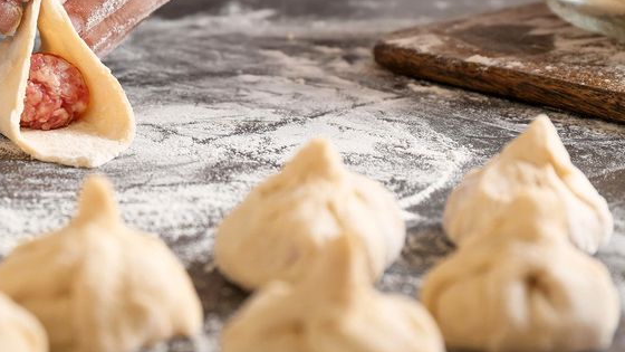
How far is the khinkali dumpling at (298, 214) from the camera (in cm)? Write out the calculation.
Opposite edges: (215, 234), (406, 233)
Physical size ≈ 6.2 cm
Size in pixels = √((406 − 215)² + (234 − 233)²) = 191 px
Focal length ≈ 2410 px
Distance from the camera = focal length × physical size / size in pixels = 2410 × 6.2 / 191 = 78.2 cm
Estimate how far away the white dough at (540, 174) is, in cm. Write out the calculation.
Opposite edges: (442, 219), (613, 219)
Physical size ≈ 5.7 cm
Size in pixels = 613 − 442 = 171 px
Distance from the camera = focal length × physical size / size in pixels = 2410 × 5.7 / 171 = 80.3 cm
